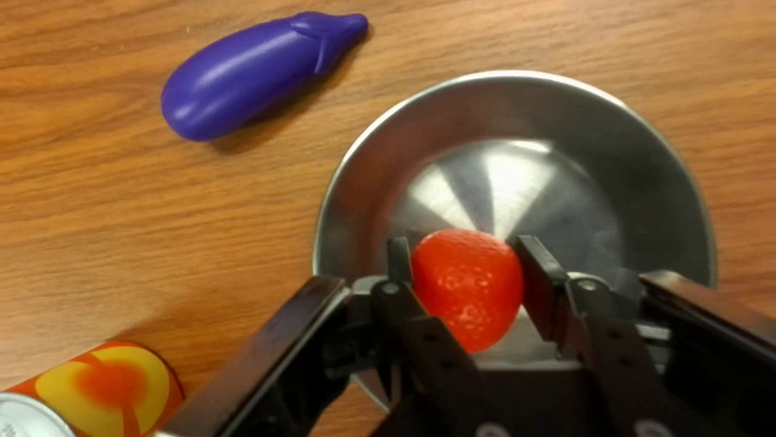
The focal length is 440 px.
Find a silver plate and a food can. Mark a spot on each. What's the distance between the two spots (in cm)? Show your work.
Silver plate: at (510, 153), depth: about 18.5 cm
Food can: at (109, 395), depth: about 17.6 cm
Offset across the image: about 18.8 cm
Depth offset = 18.5 - 17.6 = 0.9 cm
Straight-line distance = sqrt(offset across the image^2 + depth offset^2) = sqrt(18.8^2 + 0.9^2) = 18.8 cm
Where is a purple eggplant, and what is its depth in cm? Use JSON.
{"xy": [257, 64], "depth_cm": 17.5}
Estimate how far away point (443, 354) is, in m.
0.091
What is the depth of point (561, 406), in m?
0.086
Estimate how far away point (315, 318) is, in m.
0.110
